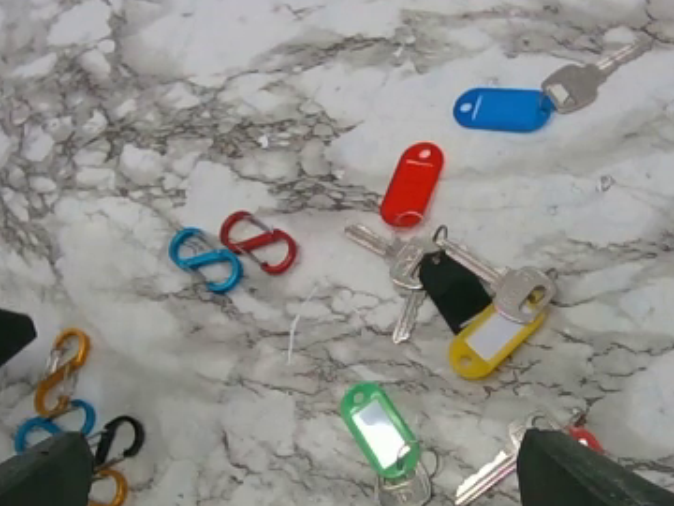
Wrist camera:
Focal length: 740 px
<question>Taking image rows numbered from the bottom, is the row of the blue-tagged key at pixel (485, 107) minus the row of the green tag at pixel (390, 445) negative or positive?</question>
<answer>Positive</answer>
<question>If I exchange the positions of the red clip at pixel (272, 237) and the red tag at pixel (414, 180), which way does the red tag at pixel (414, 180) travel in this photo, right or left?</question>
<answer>Left</answer>
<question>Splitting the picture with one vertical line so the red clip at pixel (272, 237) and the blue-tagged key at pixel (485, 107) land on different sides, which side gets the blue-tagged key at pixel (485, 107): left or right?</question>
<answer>Right</answer>
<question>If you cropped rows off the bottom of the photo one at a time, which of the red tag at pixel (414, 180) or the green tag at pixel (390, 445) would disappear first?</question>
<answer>The green tag</answer>
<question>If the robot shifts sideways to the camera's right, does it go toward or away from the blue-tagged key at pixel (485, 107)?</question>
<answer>Toward</answer>
